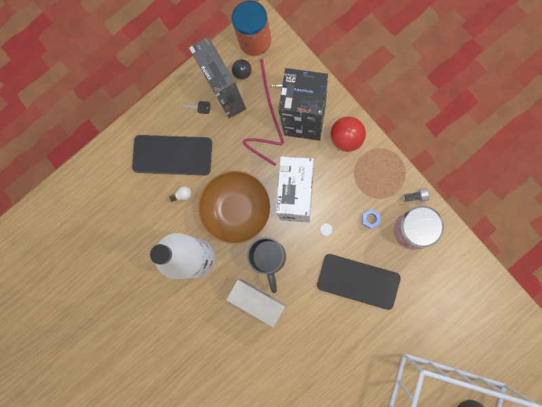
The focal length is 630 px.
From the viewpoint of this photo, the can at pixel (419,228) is 1.11 metres away.
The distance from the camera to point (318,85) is 1.05 metres.
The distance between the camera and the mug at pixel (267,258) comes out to 1.23 metres.
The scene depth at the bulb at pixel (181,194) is 1.23 metres.
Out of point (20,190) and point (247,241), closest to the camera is point (247,241).
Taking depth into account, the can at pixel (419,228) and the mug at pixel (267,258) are 0.30 metres apart.
